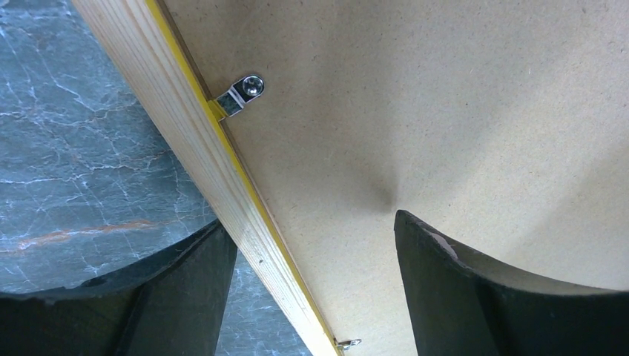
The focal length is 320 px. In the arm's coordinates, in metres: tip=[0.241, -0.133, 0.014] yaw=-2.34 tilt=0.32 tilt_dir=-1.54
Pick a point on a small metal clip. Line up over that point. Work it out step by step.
Small metal clip: pixel (245, 90)
Spot straight below the gripper: (315, 218)
Gap right in the picture ≈ -0.023 m
Gap up in the picture ≈ 0.064 m
Picture right, in the arm's axes = (cos(yaw), sin(yaw)) = (cos(-2.34), sin(-2.34)) = (-0.696, -0.718)
Picture up, in the arm's axes = (-sin(yaw), cos(yaw)) = (0.718, -0.696)
Move = gap right * picture right + gap up * picture up = -0.023 * (-0.696, -0.718) + 0.064 * (0.718, -0.696) = (0.062, -0.028) m
Target = tip + move = (0.241, -0.133) + (0.062, -0.028) = (0.303, -0.161) m
Length of the move = sqrt(0.062^2 + (-0.028)^2) = 0.068 m
Lined up before moving (within 0.02 m)? 0.068 >= 0.02, so no
